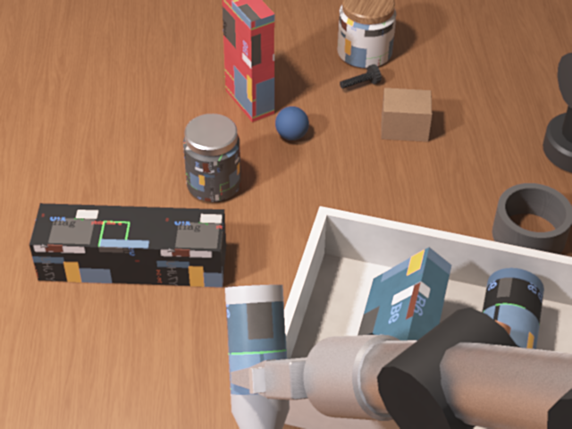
What is the distance between the camera and the ball near <291, 123>?
=> 1.46m
Along the viewing direction, how far away is the point at <507, 198>?
=> 1.36m
Checking: how far is the jar near <366, 31> from my camera right now?
=> 1.54m
Tell me the distance between the point at <309, 144> and the box near <406, 114>.
=> 0.14m
Tell me if the box near <406, 114> is nearer to the camera than 3m. True or false?
=> true
What's the spatial distance between the jar near <366, 31> and the ball near <291, 123>?
=> 0.20m
